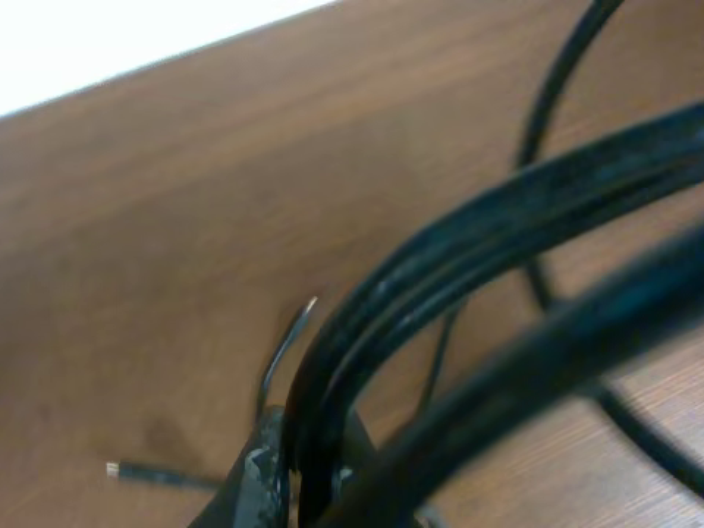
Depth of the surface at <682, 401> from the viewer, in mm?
315mm.
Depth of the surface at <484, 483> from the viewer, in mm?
291mm.
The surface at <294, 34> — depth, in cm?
45.7cm.
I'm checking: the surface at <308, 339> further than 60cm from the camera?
Nope.
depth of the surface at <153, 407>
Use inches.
12.1in.
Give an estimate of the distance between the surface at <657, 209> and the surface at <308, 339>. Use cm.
28.3cm.
